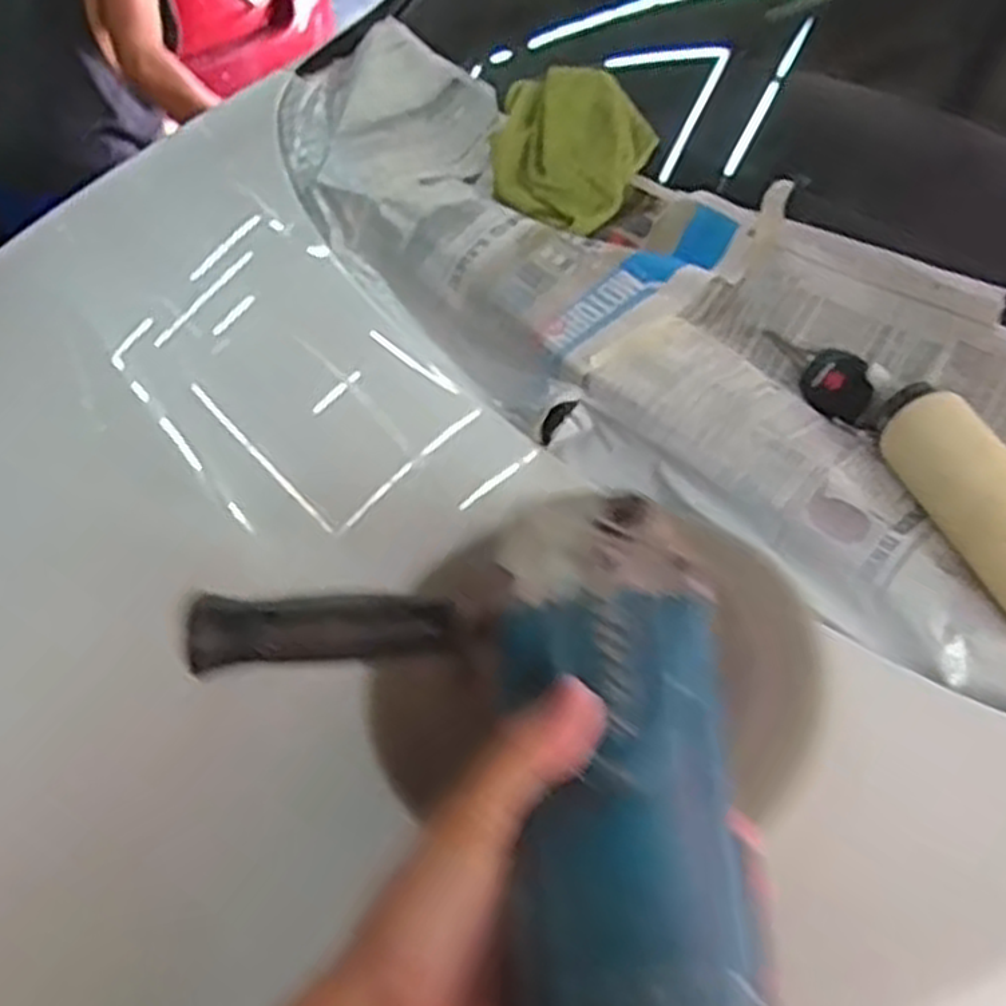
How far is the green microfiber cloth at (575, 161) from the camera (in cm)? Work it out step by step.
Opposite edges: (578, 66), (579, 236)
Actual span ≈ 13.8 cm
Span in the image = √((579 − 578)² + (236 − 66)²) = 170 px
Focal length ≈ 1000 px
Distance from the camera = focal length × actual span ÷ span in the image = 1000 × 13.8 ÷ 170 = 81.2 cm
